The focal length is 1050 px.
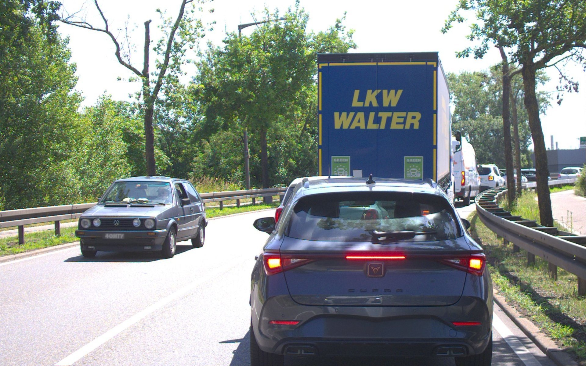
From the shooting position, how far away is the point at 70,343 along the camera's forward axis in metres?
9.13

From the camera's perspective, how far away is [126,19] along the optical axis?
30.5m

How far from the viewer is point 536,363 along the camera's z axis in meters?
8.19

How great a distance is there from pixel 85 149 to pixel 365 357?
113 ft

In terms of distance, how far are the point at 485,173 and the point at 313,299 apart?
39073 millimetres

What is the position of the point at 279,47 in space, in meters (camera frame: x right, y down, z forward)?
(-0.50, -5.54, 44.16)

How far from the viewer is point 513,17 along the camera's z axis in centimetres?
1833

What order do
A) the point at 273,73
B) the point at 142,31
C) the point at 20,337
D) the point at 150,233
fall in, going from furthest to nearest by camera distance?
the point at 273,73
the point at 142,31
the point at 150,233
the point at 20,337

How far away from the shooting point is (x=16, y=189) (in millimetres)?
31946

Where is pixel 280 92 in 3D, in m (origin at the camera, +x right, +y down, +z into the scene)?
(-0.41, -3.47, 41.96)

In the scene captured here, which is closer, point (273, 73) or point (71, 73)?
point (71, 73)

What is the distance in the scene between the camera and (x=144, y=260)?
58.3 ft

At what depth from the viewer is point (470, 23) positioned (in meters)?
19.5

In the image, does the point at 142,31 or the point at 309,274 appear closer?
the point at 309,274

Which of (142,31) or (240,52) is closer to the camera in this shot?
(142,31)

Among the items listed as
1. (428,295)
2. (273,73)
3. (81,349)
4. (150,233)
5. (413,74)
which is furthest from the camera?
(273,73)

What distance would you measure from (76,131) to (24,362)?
26.3 m

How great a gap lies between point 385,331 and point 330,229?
74 cm

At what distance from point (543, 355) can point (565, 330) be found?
0.82m

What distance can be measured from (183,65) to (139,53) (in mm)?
1352

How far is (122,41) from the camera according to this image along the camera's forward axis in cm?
3062

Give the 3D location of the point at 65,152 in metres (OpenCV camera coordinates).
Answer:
(-7.64, -0.91, 35.39)

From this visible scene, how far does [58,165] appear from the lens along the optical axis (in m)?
34.8
